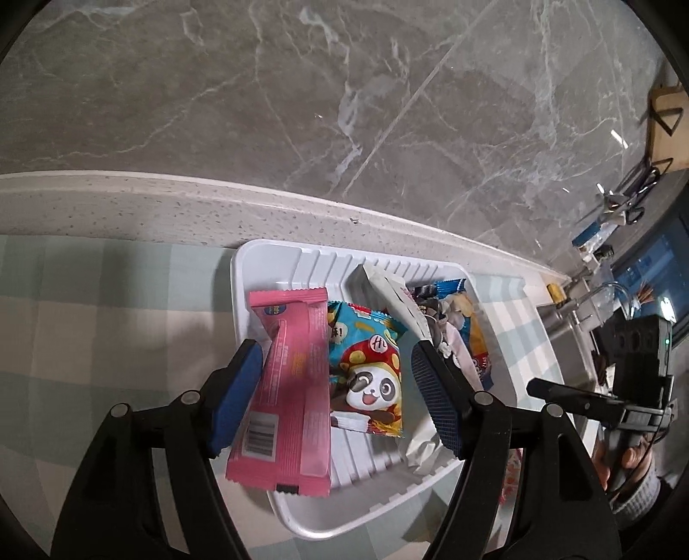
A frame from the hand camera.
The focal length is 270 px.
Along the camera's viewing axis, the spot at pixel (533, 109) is 0.15 meters out.
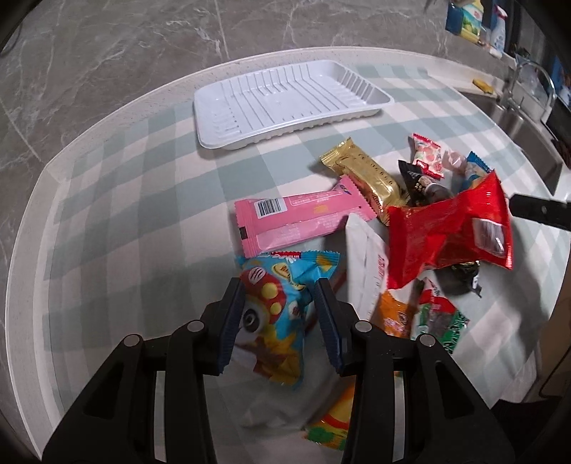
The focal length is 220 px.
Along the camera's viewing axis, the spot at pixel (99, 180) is 0.27 meters out.
